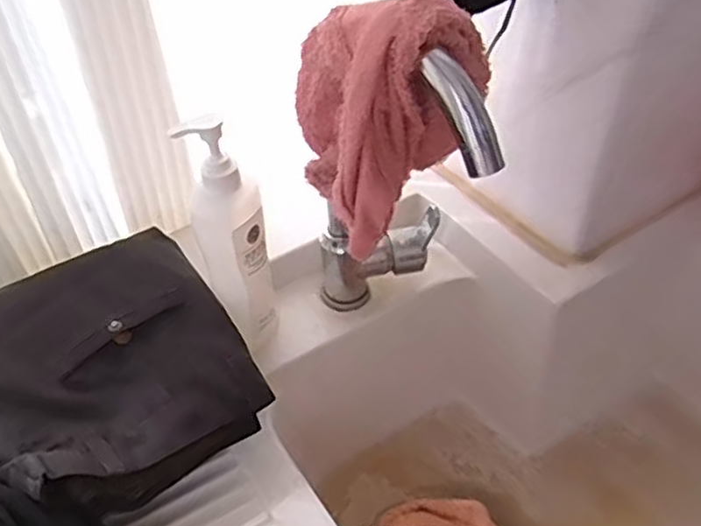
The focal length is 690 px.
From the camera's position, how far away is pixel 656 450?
30.32 inches

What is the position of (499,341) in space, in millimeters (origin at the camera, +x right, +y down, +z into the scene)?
(151, 83, 749)

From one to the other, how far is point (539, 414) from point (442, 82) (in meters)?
0.483

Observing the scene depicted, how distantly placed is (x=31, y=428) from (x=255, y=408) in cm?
17.4

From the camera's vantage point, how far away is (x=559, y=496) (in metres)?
0.743

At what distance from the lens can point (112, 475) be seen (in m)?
0.479

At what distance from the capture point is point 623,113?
76.8 centimetres

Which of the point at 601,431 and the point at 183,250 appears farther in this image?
the point at 601,431

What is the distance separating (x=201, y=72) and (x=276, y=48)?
91 mm

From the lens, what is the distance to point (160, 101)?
596mm

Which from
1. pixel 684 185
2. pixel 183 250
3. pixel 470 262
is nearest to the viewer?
pixel 183 250

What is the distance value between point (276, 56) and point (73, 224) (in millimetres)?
293

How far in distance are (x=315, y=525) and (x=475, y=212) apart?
353 mm

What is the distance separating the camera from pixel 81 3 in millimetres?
500

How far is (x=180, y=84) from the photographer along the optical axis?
762mm

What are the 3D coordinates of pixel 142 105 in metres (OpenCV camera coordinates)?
(-0.187, -0.139, 0.591)

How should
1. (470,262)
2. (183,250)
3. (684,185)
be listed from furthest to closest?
(684,185)
(470,262)
(183,250)

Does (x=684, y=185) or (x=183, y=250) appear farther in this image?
(x=684, y=185)

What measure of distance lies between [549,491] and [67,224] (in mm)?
556

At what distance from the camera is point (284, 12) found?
0.719m

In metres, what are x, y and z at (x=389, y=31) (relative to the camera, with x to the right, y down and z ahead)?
(0.020, -0.138, 0.414)

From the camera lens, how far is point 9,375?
0.518 m
